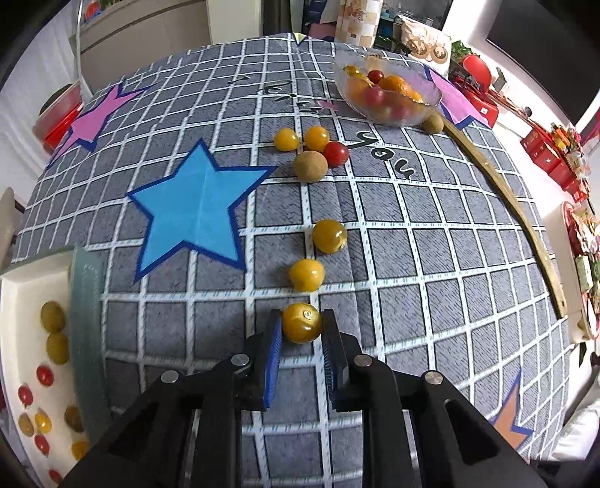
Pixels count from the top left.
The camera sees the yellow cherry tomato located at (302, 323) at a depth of 11 cm.
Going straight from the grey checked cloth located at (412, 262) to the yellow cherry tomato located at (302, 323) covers 9 cm.
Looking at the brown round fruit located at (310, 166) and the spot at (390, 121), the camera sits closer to the brown round fruit located at (310, 166).
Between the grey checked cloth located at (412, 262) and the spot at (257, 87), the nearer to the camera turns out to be the grey checked cloth located at (412, 262).
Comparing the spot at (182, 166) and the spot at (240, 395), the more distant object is the spot at (182, 166).
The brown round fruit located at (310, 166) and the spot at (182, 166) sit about 11 cm from each other.
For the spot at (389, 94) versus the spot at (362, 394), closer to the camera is the spot at (362, 394).
